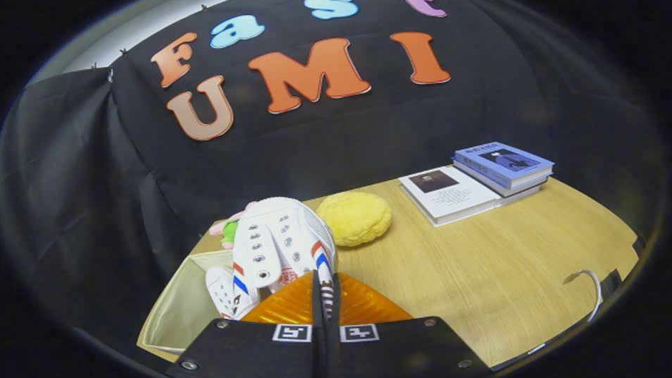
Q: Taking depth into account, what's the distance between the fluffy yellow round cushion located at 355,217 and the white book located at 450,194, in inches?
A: ~10.0 inches
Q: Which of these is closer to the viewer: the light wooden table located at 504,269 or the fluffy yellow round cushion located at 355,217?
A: the light wooden table
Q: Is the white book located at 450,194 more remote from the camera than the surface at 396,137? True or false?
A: false
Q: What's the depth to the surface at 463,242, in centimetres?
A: ~38.1 centimetres
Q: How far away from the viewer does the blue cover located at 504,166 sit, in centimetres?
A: ~44.3 centimetres
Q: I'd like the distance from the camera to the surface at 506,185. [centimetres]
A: ~40.6 centimetres
